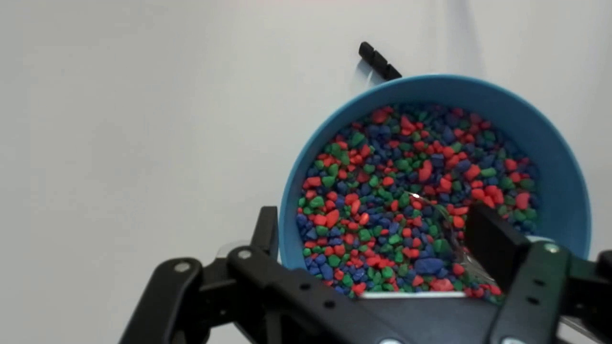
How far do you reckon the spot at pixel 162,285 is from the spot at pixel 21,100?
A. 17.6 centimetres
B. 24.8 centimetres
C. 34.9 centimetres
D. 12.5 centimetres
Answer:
B.
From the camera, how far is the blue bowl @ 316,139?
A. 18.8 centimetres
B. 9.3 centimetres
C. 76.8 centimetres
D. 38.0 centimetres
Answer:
A.
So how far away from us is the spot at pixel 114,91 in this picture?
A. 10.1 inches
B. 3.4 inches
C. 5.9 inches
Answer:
A.
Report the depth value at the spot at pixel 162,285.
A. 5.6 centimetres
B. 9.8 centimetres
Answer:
B.
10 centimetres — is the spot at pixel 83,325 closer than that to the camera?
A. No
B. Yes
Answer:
A.
